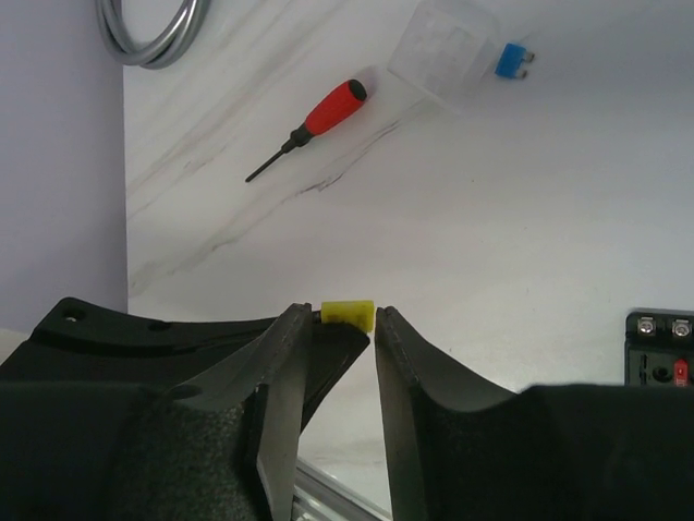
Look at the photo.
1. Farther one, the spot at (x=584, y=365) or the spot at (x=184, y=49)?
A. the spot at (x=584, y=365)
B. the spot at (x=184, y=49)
B
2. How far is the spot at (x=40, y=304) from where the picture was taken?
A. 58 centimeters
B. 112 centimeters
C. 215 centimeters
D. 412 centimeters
A
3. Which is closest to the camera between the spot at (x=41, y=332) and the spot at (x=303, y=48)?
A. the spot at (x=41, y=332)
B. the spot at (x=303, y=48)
A
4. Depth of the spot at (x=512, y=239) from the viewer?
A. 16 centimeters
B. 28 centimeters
B
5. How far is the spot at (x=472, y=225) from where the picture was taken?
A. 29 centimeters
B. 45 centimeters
A
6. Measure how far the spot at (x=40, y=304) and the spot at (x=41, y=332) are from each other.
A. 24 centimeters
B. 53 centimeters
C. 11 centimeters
B
